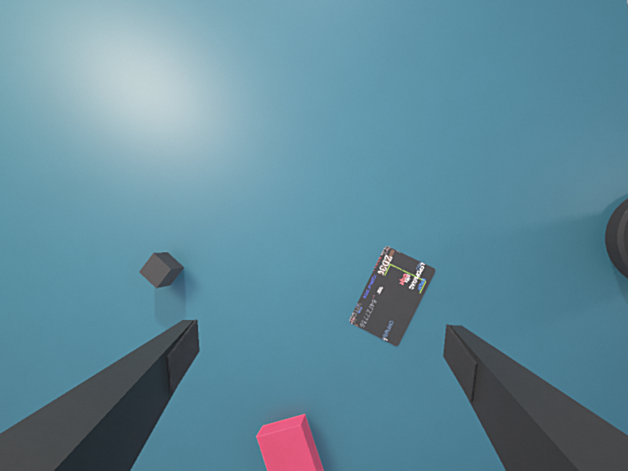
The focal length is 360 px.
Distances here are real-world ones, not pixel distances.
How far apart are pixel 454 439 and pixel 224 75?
17.31 inches

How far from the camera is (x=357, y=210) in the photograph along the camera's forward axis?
0.365 metres

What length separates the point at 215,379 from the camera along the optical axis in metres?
0.388

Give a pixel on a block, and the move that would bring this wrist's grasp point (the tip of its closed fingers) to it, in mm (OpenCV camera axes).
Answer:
(161, 269), offset (-161, -6, 228)

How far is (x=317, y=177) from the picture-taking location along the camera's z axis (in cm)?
37.3

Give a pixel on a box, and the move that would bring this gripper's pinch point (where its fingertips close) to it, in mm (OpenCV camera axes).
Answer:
[288, 445], offset (-27, 164, 206)

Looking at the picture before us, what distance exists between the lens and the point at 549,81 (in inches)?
13.26

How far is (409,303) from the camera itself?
35.4cm

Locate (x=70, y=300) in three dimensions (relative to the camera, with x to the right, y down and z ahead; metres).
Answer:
(-0.285, 0.076, 0.421)

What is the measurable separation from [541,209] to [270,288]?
27.4 centimetres

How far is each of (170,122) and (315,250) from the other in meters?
0.218

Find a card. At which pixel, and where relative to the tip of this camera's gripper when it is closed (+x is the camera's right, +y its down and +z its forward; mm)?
[392, 295], offset (75, 19, 212)

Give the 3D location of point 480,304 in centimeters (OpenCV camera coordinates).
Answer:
(15.9, 6.6, 34.4)

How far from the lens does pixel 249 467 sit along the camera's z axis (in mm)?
380

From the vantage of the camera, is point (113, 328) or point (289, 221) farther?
point (113, 328)

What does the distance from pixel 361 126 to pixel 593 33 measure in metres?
0.224

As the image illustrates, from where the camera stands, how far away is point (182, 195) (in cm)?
39.9

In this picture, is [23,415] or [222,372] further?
[23,415]

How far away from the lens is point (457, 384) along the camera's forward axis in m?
0.346

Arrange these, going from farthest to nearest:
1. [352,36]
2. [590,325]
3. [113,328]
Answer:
[113,328] > [352,36] > [590,325]
